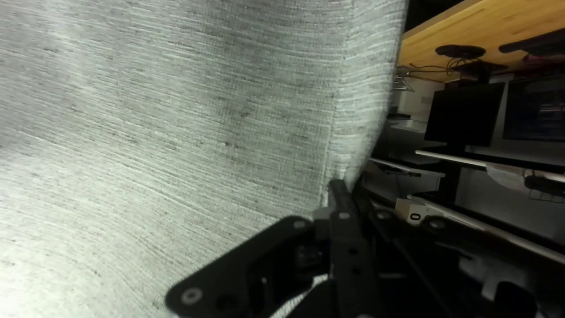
(1) please estimate depth for the spot at pixel 367,259
Give it in cm. Digits only.
Solution: 9.4
(2) Is the separation between the spot at pixel 350,267 and the camera under 20 centimetres?
Solution: yep
(3) The spot at pixel 249,283 is it farther from camera than the spot at pixel 148,297?
Solution: nope
(4) What's the camera's distance to the spot at pixel 338,265? Give it in cm. Digits only.
Solution: 9.1
(5) How far is the spot at pixel 194,292 to the spot at pixel 338,265? Give it in cm. Digits only.
Solution: 4.0
(6) Give the 3D distance separating the spot at pixel 350,267 and the spot at pixel 249,283. Give it in cm. Digits only.
Solution: 2.9
